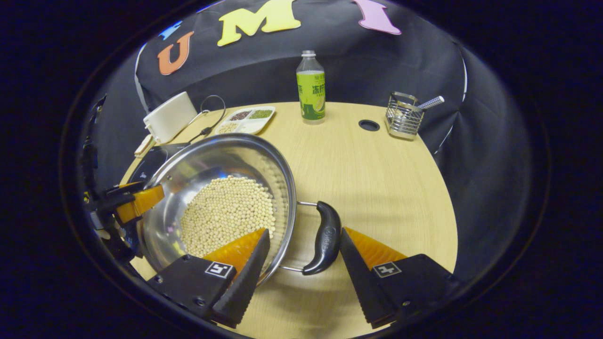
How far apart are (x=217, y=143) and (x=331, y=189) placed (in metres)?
0.209

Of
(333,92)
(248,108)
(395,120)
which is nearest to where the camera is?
(395,120)

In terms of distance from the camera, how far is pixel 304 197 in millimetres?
231

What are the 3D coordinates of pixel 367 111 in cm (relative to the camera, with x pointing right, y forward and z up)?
(20.6, 41.0, 22.3)

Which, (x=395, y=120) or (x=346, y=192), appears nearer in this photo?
(x=346, y=192)

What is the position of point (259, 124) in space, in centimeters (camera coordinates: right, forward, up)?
(-11.4, 36.7, 14.6)

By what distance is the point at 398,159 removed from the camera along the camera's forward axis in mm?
264

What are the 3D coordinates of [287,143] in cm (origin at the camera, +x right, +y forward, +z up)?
(-3.5, 32.2, 7.3)

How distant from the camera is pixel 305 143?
31.7 cm

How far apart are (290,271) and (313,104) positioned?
1.201 ft

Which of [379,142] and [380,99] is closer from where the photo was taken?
[379,142]

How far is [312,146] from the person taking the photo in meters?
0.308

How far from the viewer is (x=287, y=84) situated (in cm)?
49.0

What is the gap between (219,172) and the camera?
242 millimetres

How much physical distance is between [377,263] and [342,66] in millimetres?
619

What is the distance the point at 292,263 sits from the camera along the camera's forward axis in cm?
16.3

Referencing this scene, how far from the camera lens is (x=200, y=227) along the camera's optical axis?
18.7cm

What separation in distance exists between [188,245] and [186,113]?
1.963ft

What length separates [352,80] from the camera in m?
0.449

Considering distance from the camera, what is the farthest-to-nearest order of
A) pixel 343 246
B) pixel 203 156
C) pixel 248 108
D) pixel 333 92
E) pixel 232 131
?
pixel 333 92 → pixel 248 108 → pixel 232 131 → pixel 203 156 → pixel 343 246

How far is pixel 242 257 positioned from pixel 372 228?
0.569ft

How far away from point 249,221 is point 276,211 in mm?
44
